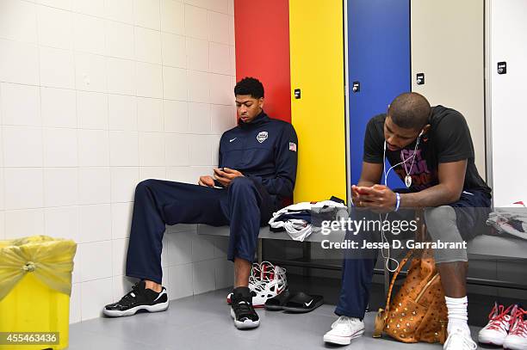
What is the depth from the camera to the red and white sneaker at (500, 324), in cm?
226.4
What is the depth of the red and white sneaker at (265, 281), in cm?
319.7
